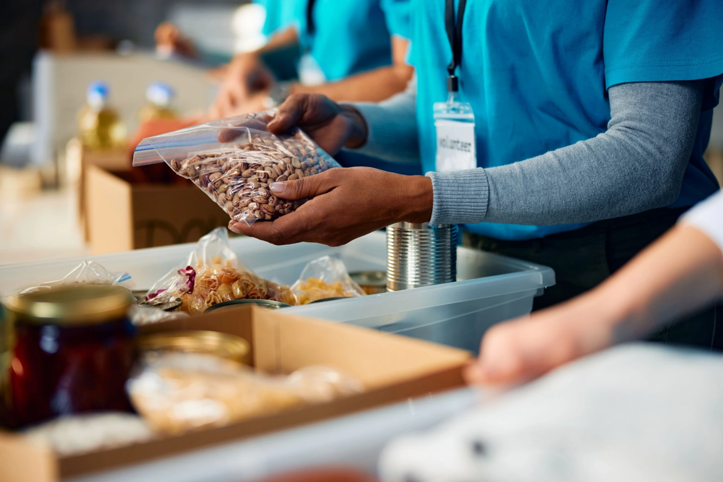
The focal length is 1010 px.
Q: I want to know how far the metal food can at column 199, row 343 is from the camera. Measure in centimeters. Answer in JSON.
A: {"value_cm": 69.3}
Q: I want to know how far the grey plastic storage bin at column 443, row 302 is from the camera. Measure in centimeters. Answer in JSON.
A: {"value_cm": 100.0}
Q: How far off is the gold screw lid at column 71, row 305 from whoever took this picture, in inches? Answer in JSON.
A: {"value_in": 24.9}
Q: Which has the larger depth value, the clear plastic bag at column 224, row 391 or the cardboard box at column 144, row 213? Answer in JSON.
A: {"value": "cardboard box"}
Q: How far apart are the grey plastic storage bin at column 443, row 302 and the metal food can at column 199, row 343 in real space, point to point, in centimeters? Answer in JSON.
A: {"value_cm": 36.3}
